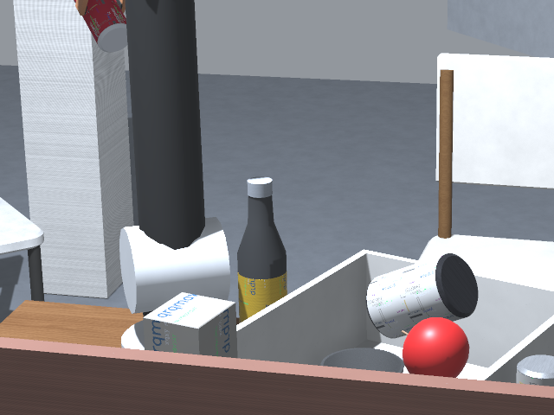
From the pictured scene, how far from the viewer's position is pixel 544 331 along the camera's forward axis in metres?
1.728

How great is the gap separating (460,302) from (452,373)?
0.084m

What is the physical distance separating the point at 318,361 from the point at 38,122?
2.355m

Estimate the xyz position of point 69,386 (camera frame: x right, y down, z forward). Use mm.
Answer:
(-168, 145, 1278)

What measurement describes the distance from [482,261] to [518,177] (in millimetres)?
197

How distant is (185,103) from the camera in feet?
6.029

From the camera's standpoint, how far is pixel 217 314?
1551 mm

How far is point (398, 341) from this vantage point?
198.0 centimetres

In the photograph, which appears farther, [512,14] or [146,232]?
[512,14]

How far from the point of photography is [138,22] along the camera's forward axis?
5.930 feet

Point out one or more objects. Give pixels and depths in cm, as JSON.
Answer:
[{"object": "bottle", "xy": [260, 253], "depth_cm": 189.9}]

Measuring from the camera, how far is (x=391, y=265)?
1953 mm

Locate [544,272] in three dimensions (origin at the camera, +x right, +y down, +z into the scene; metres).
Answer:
(0.526, 0.129, 3.112)

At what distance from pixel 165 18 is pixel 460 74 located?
4.880 ft

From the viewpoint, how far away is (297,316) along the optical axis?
185.3cm

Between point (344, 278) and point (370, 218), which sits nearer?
point (344, 278)

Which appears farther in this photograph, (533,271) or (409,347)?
(533,271)

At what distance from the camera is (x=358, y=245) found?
4.597m
